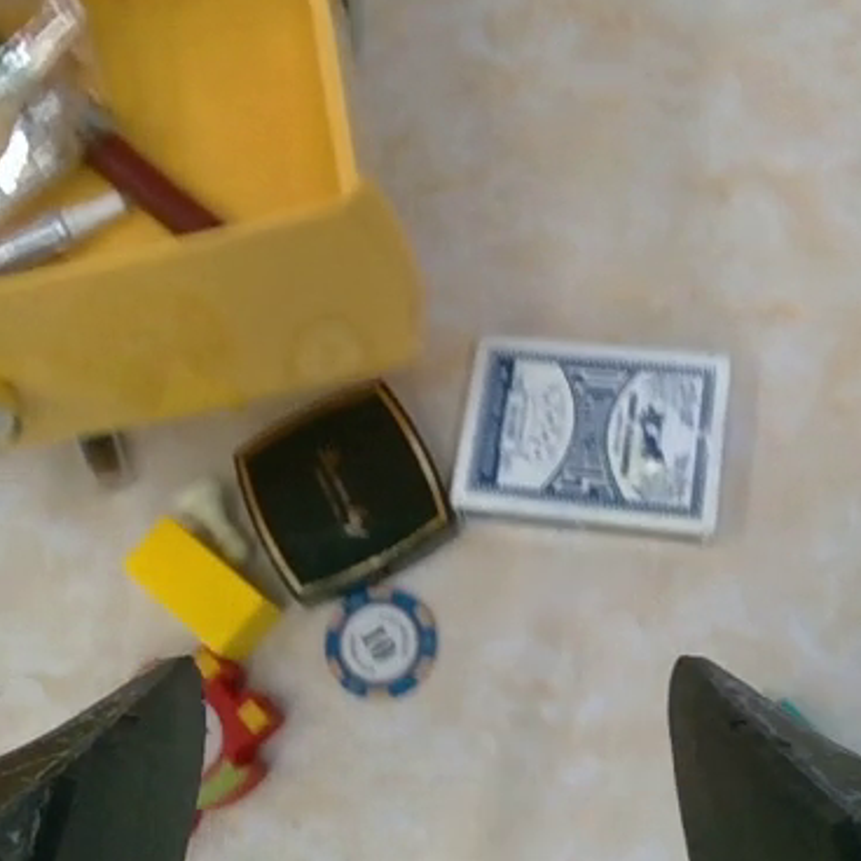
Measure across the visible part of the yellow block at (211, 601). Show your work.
Actual size ~ 5.4 cm
Opposite edges: (144, 542), (258, 642)
Size in pixels = sqrt((258 - 144)**2 + (642 - 542)**2) = 152 px
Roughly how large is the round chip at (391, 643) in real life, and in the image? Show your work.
Actual size ~ 3.9 cm
Opposite edges: (326, 643), (436, 643)
Size in pixels = 436 - 326 = 110 px
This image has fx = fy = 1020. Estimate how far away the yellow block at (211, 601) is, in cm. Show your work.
Distance from the camera = focal length * actual size / size in pixels = 1020 * 5.4 / 152 = 36.2 cm
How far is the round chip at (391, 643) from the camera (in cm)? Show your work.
Distance from the camera = focal length * actual size / size in pixels = 1020 * 3.9 / 110 = 36.2 cm
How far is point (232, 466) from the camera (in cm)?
38.6
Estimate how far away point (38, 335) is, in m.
0.24
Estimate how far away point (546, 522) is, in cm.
35.8
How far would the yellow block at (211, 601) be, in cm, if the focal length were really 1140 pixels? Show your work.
Distance from the camera = focal length * actual size / size in pixels = 1140 * 5.4 / 152 = 40.5 cm
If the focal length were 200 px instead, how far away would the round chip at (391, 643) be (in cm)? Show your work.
Distance from the camera = focal length * actual size / size in pixels = 200 * 3.9 / 110 = 7.1 cm
